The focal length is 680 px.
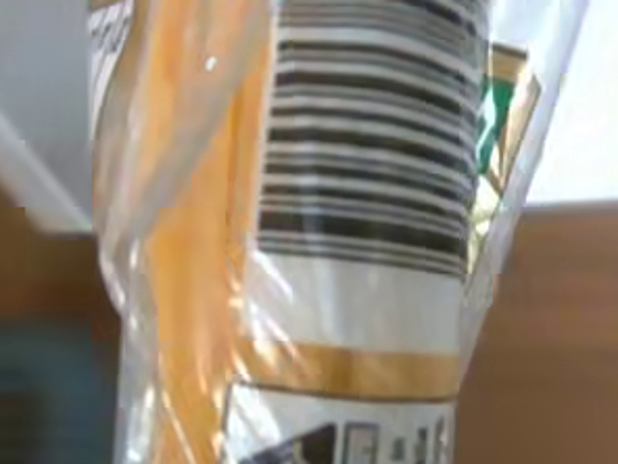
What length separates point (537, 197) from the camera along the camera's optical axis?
61.7cm

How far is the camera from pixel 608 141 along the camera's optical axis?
0.555 m

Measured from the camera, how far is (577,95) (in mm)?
532

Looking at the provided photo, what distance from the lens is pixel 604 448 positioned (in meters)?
0.515

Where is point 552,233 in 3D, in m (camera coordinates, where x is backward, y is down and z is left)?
(-0.673, 0.001, -0.240)

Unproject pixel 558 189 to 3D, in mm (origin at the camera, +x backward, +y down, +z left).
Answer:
(-603, -38, -220)

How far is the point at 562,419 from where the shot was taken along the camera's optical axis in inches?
21.34

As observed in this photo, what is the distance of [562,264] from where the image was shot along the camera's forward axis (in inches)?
25.34

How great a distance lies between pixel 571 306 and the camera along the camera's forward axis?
1.997ft

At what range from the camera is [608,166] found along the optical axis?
1.882ft
